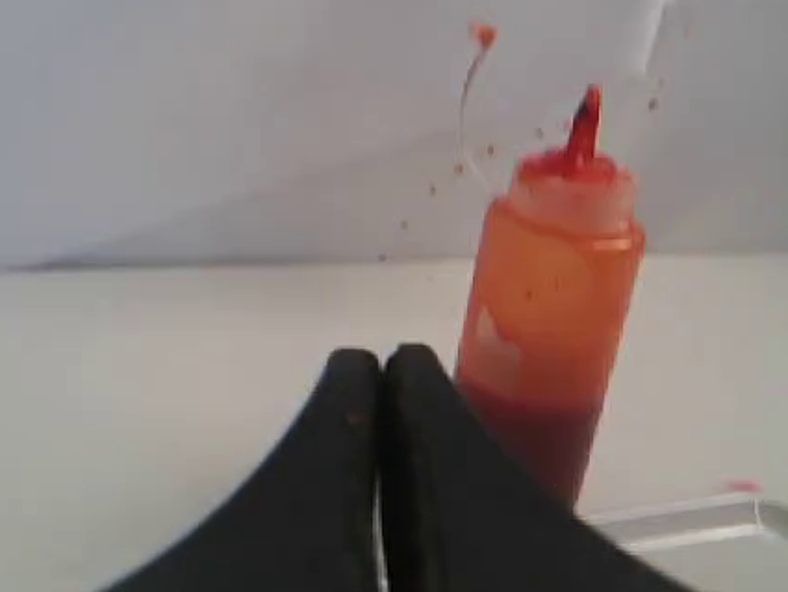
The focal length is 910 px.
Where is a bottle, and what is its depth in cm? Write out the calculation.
Position in the image: (560, 247)
Endpoints: (476, 266), (627, 306)
Size in pixels = √((627 − 476)² + (306 − 266)²) = 156 px
True size ≈ 6.5 cm
Distance from the camera = focal length × true size / size in pixels = 910 × 6.5 / 156 = 37.9 cm
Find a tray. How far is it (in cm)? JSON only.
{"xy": [755, 553], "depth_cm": 42.5}
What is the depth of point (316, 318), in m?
0.58
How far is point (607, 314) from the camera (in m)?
0.38
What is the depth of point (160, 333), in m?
0.54
